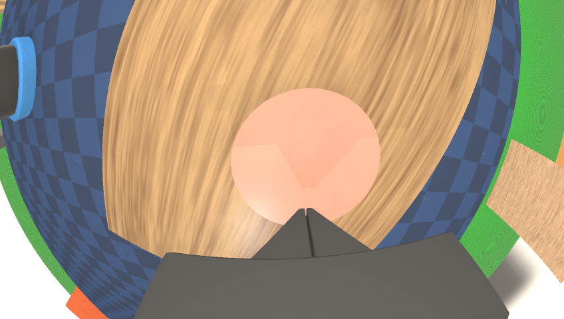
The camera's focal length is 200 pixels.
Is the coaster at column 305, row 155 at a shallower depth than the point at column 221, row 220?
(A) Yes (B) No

A

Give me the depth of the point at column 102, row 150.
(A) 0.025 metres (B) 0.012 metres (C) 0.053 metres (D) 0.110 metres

D

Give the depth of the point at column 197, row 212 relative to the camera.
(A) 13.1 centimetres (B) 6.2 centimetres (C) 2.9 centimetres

A

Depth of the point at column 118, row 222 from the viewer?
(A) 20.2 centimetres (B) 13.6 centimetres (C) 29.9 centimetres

B

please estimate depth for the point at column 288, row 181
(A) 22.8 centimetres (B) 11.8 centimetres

B

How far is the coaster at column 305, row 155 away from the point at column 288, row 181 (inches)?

0.7 inches

